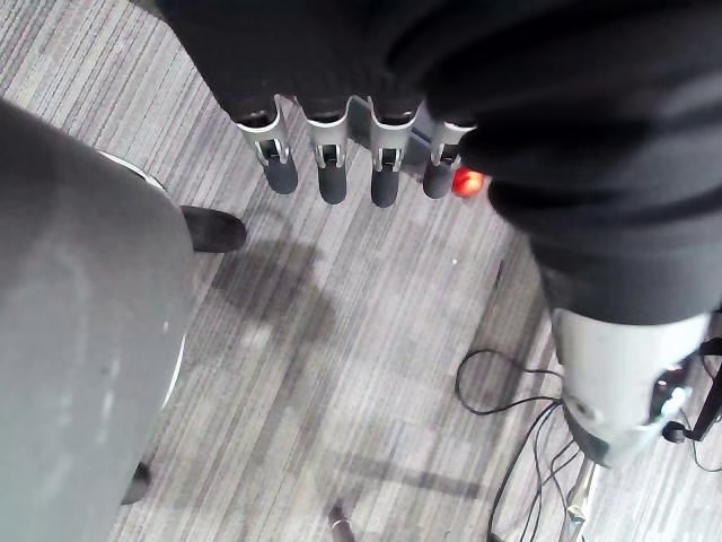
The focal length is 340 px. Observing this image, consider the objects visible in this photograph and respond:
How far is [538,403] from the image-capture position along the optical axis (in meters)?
0.841

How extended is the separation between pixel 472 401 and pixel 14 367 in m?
0.788

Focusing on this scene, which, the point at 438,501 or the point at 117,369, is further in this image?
the point at 438,501

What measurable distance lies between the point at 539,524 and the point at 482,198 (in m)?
0.814

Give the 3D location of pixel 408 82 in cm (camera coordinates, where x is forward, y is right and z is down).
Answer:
(6.8, 0.7, -3.9)

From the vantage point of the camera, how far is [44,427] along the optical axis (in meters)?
0.122

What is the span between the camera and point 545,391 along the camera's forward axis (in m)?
0.847

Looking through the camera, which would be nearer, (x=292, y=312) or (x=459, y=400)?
(x=292, y=312)

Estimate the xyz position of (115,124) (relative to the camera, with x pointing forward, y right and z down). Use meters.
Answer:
(0.530, -0.395, -0.241)

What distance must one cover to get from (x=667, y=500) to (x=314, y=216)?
1.344 metres

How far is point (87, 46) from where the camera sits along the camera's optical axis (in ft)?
1.671

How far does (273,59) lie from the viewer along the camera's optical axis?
0.074 metres

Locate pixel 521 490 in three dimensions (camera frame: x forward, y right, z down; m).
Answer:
(0.835, 0.362, 0.506)

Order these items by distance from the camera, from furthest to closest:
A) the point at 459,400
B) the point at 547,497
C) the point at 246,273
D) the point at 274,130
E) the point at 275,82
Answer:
the point at 547,497 → the point at 459,400 → the point at 246,273 → the point at 274,130 → the point at 275,82

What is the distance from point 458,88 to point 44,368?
155mm

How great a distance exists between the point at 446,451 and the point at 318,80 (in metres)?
0.818

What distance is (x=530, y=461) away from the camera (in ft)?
2.760

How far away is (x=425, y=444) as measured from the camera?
29.19 inches

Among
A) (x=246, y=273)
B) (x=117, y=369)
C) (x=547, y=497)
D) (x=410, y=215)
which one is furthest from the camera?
(x=547, y=497)

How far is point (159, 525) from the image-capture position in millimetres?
570

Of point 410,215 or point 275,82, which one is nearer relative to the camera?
point 275,82

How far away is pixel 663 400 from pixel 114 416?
7.89 inches

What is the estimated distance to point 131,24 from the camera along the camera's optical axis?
1.750 ft
